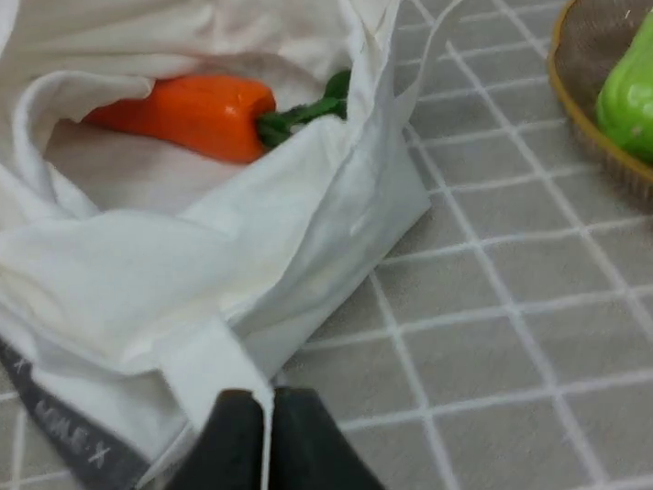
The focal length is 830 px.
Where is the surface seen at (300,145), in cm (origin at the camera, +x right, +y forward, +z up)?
(-1.0, 31.7, 3.8)

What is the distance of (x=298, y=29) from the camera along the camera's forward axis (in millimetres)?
387

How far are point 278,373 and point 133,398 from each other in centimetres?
5.9

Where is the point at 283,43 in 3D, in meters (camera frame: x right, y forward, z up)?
(-0.020, 0.397, 0.097)

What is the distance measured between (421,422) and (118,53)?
219 mm

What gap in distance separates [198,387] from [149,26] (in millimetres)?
203

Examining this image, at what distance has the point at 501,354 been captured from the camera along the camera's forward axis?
325 millimetres

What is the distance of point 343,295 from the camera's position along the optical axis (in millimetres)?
334

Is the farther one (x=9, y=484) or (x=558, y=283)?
(x=558, y=283)

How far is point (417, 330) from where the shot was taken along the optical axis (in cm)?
33.2

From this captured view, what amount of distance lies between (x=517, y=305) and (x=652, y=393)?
0.06 meters

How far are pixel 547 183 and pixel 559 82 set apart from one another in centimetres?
5.0

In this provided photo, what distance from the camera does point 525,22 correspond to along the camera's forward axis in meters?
0.52

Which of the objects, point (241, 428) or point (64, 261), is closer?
point (241, 428)

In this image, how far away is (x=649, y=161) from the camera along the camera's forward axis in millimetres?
398

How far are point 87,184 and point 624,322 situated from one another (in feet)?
0.80

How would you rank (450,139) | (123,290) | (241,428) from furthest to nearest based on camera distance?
(450,139), (123,290), (241,428)

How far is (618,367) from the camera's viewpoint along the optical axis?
0.32 metres

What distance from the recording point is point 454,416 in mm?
302

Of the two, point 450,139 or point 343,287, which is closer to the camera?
point 343,287

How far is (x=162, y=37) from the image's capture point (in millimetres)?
389

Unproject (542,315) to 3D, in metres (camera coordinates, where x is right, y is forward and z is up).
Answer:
(0.086, 0.341, -0.028)

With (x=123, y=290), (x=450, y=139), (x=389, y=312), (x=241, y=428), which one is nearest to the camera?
(x=241, y=428)
